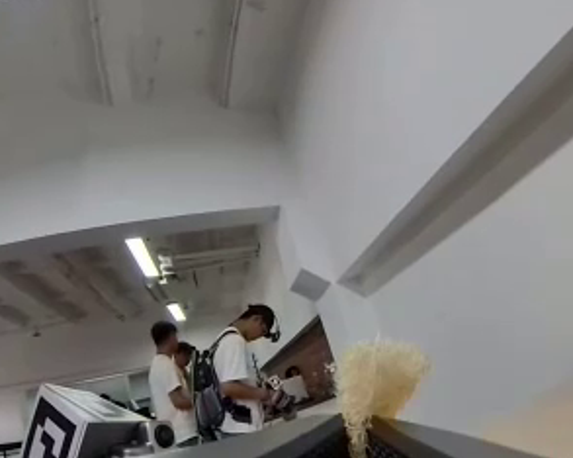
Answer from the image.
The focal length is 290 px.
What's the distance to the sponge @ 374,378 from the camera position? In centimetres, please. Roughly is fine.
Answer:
Approximately 9 centimetres
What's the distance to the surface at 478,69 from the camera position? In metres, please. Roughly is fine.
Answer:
Approximately 0.65 metres
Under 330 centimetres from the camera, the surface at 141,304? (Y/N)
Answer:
N
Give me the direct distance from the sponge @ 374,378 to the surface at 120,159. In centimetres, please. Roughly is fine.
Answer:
Approximately 225 centimetres
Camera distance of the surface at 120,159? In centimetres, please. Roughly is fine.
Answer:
Approximately 196 centimetres
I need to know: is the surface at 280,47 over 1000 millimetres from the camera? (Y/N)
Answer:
Y
